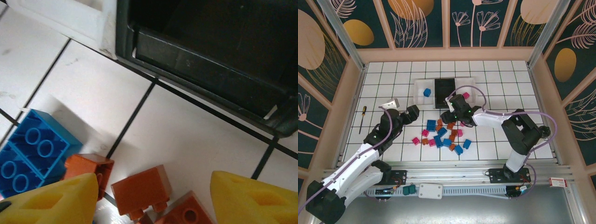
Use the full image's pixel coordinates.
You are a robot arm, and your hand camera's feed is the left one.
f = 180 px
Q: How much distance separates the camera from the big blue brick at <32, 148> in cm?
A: From the viewpoint of this photo, the big blue brick at <32, 148> is 14.7cm away.
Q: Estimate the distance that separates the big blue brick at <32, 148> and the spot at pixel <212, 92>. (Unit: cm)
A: The Euclidean distance from the big blue brick at <32, 148> to the spot at pixel <212, 92> measures 14.3cm.
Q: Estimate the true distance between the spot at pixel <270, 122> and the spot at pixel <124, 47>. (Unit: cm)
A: Between the spot at pixel <270, 122> and the spot at pixel <124, 47>, the distance is 9.9cm.
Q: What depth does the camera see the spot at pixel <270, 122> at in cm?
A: In this image, the depth of the spot at pixel <270, 122> is roughly 10.0cm.
